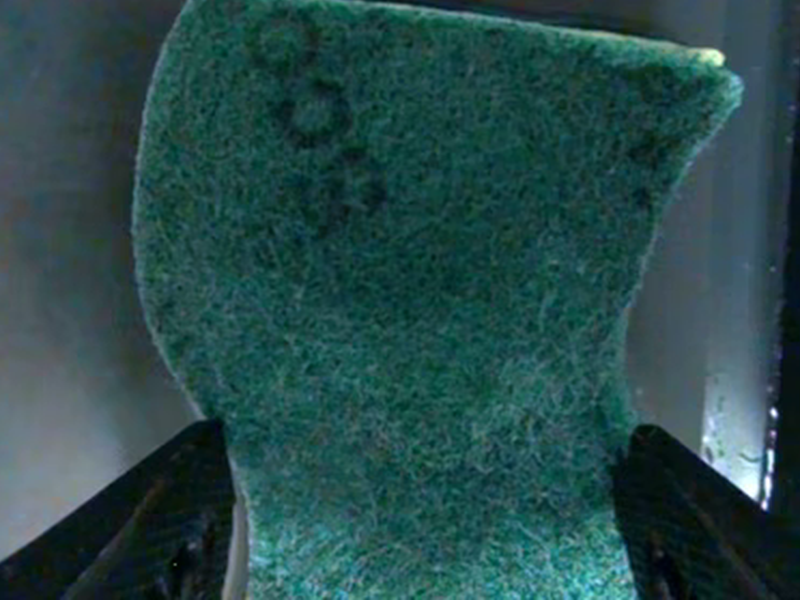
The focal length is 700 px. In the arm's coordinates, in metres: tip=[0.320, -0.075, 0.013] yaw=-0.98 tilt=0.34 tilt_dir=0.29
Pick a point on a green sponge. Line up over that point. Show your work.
Green sponge: at (422, 256)
Going straight down, the gripper lands at: (419, 461)
Offset right in the image ≈ 0.000 m
Offset up in the image ≈ 0.029 m
Image right, in the arm's axes = (cos(yaw), sin(yaw)) = (cos(-0.98), sin(-0.98)) = (0.557, -0.830)
Image up, in the arm's axes = (-sin(yaw), cos(yaw)) = (0.830, 0.557)
Move = offset right * image right + offset up * image up = 0.000 * (0.557, -0.830) + 0.029 * (0.830, 0.557) = (0.024, 0.016) m
Goal = tip + move = (0.320, -0.075) + (0.024, 0.016) = (0.344, -0.059) m
Distance to move = sqrt(0.024^2 + 0.016^2) = 0.029 m
Lined up to begin with (within 0.02 m)? 0.029 >= 0.02, so no
